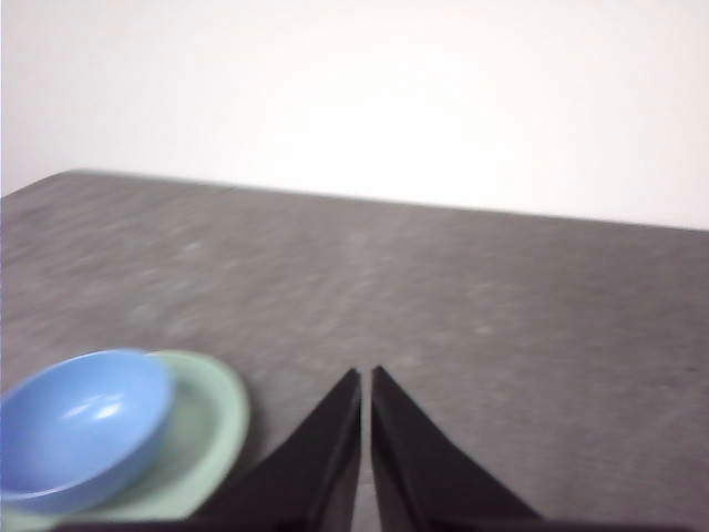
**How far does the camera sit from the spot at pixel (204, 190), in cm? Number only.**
86.0

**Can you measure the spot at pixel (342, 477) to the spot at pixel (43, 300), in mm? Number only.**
629

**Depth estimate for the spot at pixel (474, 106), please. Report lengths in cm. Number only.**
68.6

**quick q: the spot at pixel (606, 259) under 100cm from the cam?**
yep

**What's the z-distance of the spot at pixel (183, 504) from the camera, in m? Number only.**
0.353

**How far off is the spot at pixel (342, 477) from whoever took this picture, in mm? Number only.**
91

